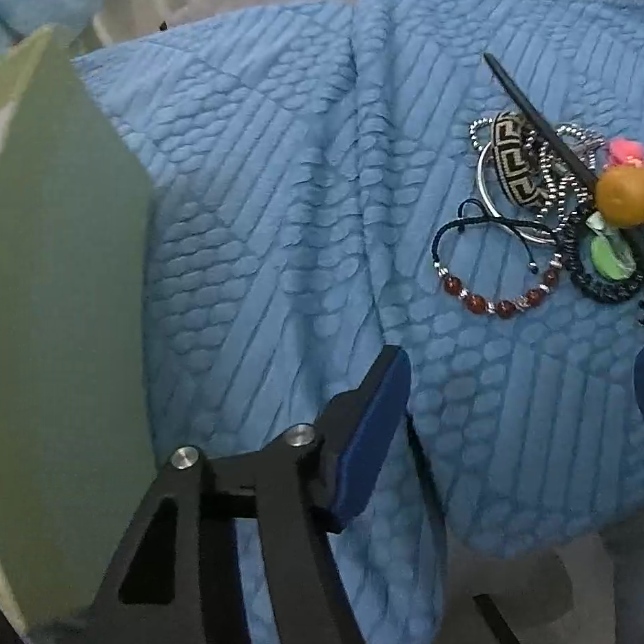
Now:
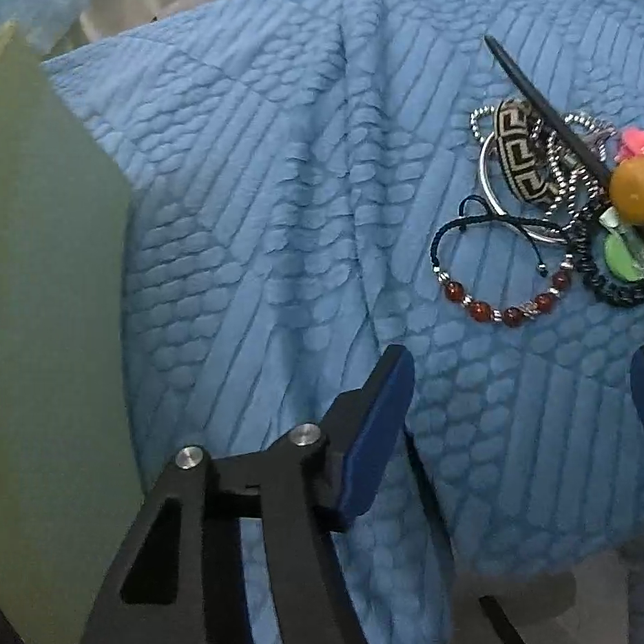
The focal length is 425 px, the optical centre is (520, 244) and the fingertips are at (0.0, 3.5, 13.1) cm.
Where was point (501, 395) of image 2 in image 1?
[493, 380]
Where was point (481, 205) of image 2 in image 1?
[478, 207]
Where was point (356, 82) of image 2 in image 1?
[365, 94]
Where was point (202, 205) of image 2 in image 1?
[221, 203]
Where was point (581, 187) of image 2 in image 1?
[570, 192]
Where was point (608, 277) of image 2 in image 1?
[594, 276]
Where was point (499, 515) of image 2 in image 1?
[489, 492]
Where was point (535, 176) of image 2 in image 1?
[527, 182]
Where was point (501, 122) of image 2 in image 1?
[497, 133]
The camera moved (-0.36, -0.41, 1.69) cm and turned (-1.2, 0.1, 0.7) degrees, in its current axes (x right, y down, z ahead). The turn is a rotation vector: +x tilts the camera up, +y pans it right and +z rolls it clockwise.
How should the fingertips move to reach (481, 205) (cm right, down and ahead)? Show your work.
Match in image 1: (478, 207)
Lens distortion: small
Corrected for the turn = (478, 207) rotated by (1.2, -0.1, -0.7) degrees = (477, 199)
Shift in y = 199 − 205 = -6 px, too small to triangulate
Depth by eye ≈ 17.7 cm
Right of the camera = (x − centre x) × depth ÷ focal length = (481 − 520) × 17.7 ÷ 425 = -1.6 cm
Down from the camera = (y − centre y) × depth ÷ focal length = (205 − 244) × 17.7 ÷ 425 = -1.6 cm
Offset = (right, down, depth) − fingertips = (-1.6, -1.6, 17.7) − (0.0, 3.5, 13.1) = (-1.6, -5.1, 4.6) cm
If I closed now, would that point be between the fingertips? no
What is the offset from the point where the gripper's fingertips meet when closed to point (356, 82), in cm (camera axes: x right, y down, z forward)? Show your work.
Match in image 1: (365, 94)
Lens distortion: too large to triangulate
Depth by eye ≈ 17.0 cm
Right of the camera ≈ -7.4 cm
Down from the camera ≈ -7.2 cm
Offset = (right, down, depth) − fingertips = (-7.4, -7.2, 17.0) − (0.0, 3.5, 13.1) = (-7.4, -10.7, 3.9) cm
If I closed now, would that point be between the fingertips? no
